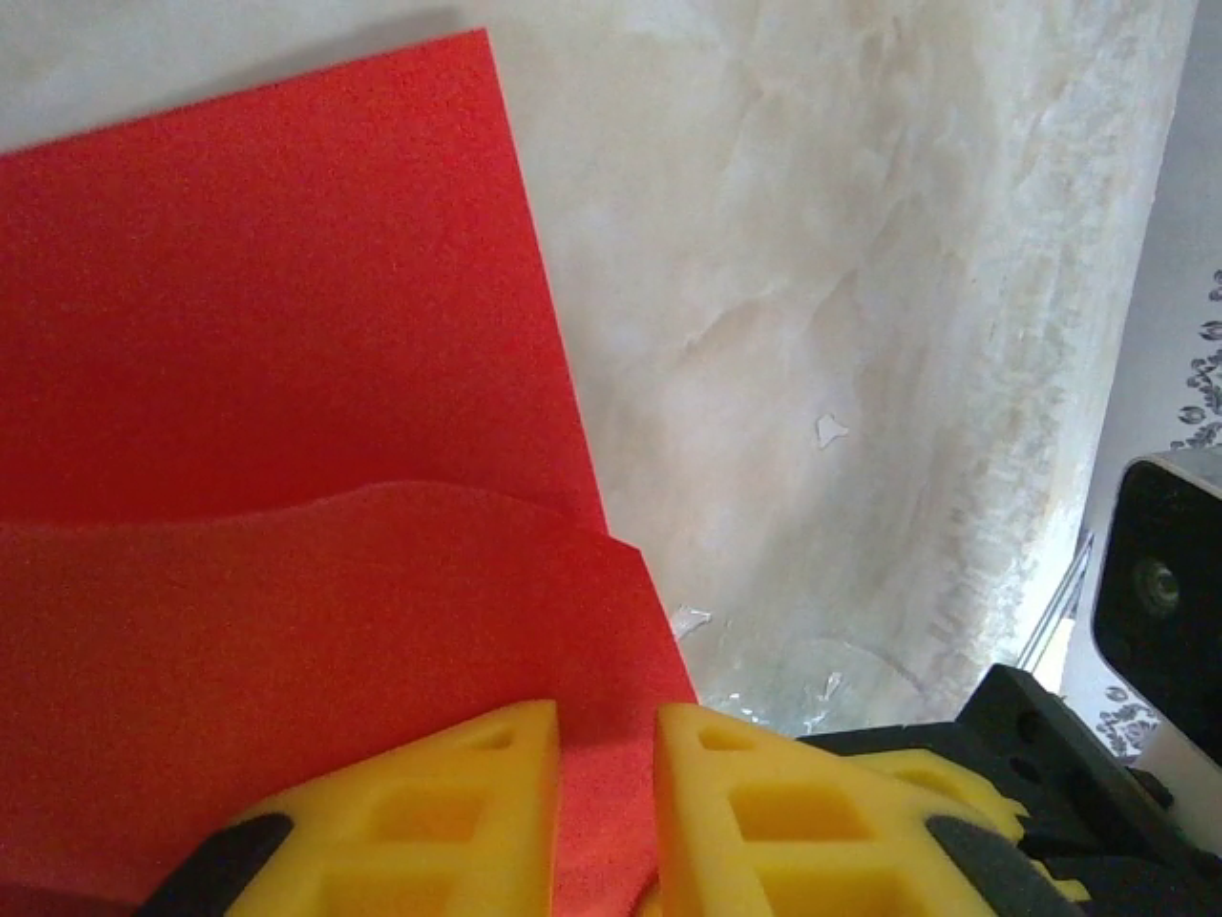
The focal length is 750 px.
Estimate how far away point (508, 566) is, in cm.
8.2
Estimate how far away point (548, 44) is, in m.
0.075
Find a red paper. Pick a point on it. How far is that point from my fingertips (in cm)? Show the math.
Where the fingertips would meet: pixel (604, 739), depth: about 9.4 cm
Red paper: pixel (273, 295), depth: about 5.9 cm
Forward = object depth - fingertip depth = 5.9 - 9.4 = -3.5 cm
Right of the fingertips: about -2.6 cm
Down from the fingertips: about -4.8 cm
Straight-line distance = sqrt(forward^2 + right^2 + down^2) = sqrt((-3.5)^2 + (-2.6)^2 + (-4.8)^2) = 6.5 cm
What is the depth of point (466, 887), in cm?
5.5
